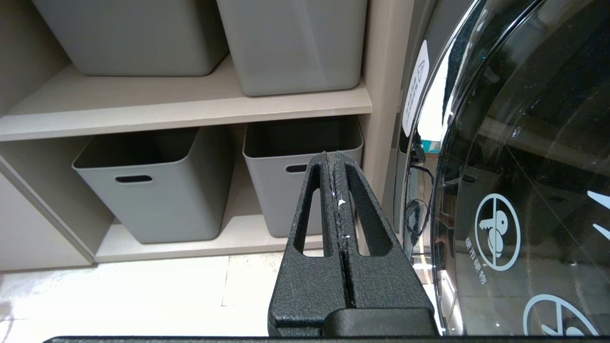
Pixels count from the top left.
Query: Which sits in front relative to the camera, the spot at pixel column 386, row 69 or the spot at pixel column 262, row 186?
Result: the spot at pixel column 386, row 69
Query: If you measured straight from the spot at pixel column 386, row 69 to the spot at pixel column 216, row 145 with a ruler, what would you get?
Result: 21 inches
Query: Can you tell me whether the spot at pixel column 64, row 109 or the spot at pixel column 380, row 86 is closer to the camera?
Result: the spot at pixel column 380, row 86
Query: Tell me the distance between the camera and the spot at pixel column 216, row 145.
Result: 33 inches
